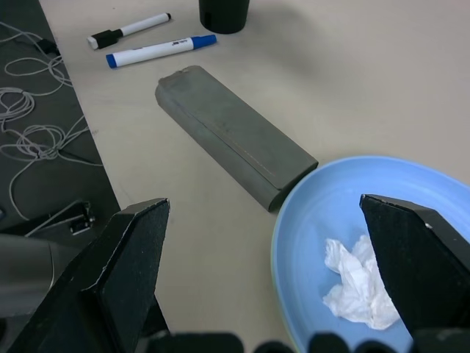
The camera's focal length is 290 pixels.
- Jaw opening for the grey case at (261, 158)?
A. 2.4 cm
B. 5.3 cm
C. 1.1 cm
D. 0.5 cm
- B. 5.3 cm
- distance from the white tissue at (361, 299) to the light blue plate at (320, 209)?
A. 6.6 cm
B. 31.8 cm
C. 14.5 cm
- A. 6.6 cm
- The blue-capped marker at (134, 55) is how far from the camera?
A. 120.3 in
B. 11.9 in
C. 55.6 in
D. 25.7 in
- B. 11.9 in
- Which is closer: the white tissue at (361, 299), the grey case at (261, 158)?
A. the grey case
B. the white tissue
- B. the white tissue
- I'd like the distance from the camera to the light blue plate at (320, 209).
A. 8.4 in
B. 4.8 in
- A. 8.4 in
